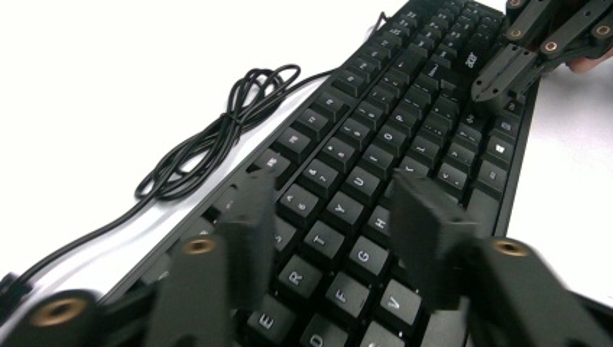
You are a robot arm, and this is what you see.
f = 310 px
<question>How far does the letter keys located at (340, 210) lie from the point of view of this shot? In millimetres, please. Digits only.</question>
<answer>144</answer>
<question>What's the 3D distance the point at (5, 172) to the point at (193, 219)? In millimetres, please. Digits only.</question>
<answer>107</answer>
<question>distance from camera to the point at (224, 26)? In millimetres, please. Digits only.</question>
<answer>261</answer>
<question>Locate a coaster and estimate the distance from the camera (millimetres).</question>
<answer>Not found.</answer>
